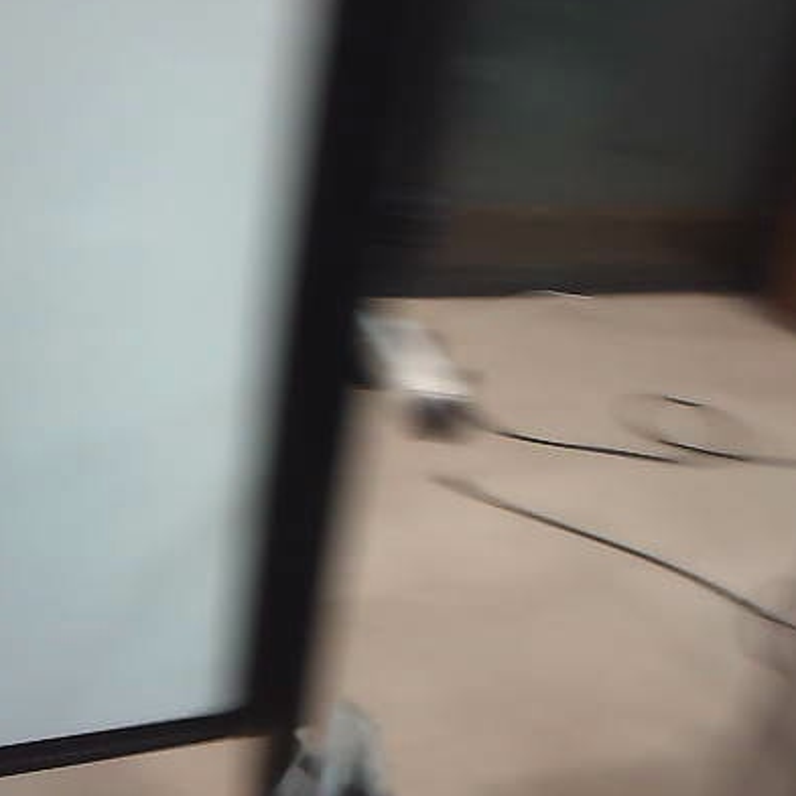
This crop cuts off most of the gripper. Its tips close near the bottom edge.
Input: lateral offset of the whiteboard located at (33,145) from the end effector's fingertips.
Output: Left: 0.103 metres
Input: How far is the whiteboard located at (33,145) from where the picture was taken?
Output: 0.264 metres
